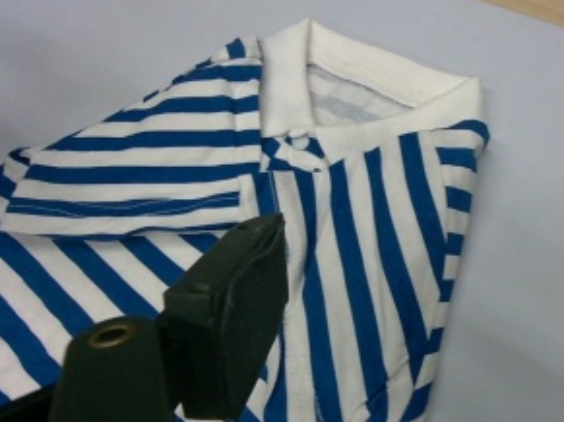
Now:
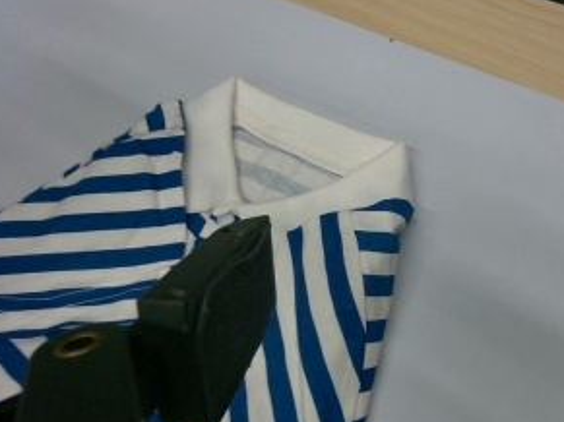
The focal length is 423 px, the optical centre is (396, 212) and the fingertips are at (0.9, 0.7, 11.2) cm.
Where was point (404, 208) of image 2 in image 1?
[481, 130]
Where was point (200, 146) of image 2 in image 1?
[276, 78]
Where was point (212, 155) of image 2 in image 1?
[287, 86]
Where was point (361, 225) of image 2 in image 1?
[442, 143]
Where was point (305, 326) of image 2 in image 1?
[385, 233]
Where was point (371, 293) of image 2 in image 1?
[452, 205]
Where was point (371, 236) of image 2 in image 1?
[452, 152]
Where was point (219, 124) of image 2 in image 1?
[294, 60]
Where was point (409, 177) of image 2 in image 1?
[484, 109]
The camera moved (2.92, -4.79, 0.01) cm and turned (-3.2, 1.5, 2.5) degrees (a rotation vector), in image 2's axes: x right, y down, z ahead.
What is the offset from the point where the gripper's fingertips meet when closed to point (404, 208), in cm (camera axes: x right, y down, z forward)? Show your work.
Same point in image 1: (481, 130)
Lens distortion: small
Corrected for the turn = (481, 130) rotated by (3.2, -1.5, -2.5) degrees = (466, 102)
Parallax in y = 102 - 208 = -106 px
Pixels from centre = 102 - 212 = -110 px
Depth = (focal length * move down - pixels from centre * move ahead) / parallax = (423 * (-4.79) - (-110) * 0.01) / (-106) = (-2026.17 - (-1.1)) / (-106) = -2025.07 / (-106) = 19.1 cm
Right of the camera = (x - centre x) * depth / focal length = (404 - 396) * 19.1 / 423 = 0.4 cm
Down from the camera = (y - centre y) * depth / focal length = (208 - 212) * 19.1 / 423 = -0.2 cm
From the fingertips = (right, down, depth) - fingertips = (0.4, -0.2, 19.1) - (0.9, 0.7, 11.2) = (-0.5, -0.9, 7.9) cm
Would closing now pinch that exact spot? no
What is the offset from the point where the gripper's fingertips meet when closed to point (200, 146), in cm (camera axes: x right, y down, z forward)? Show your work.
Same point in image 1: (276, 78)
Lens distortion: small
Corrected for the turn = (276, 78) rotated by (3.2, -1.5, -2.5) degrees = (255, 56)
Parallax in y = 56 - 146 = -90 px
Pixels from centre = 56 - 212 = -156 px
Depth = (focal length * move down - pixels from centre * move ahead) / parallax = (423 * (-4.79) - (-156) * 0.01) / (-90) = (-2026.17 - (-1.56)) / (-90) = -2024.61 / (-90) = 22.5 cm
Right of the camera = (x - centre x) * depth / focal length = (200 - 396) * 22.5 / 423 = -10.4 cm
Down from the camera = (y - centre y) * depth / focal length = (146 - 212) * 22.5 / 423 = -3.5 cm
From the fingertips = (right, down, depth) - fingertips = (-10.4, -3.5, 22.5) - (0.9, 0.7, 11.2) = (-11.3, -4.2, 11.3) cm
Would closing now pinch that exact spot? no
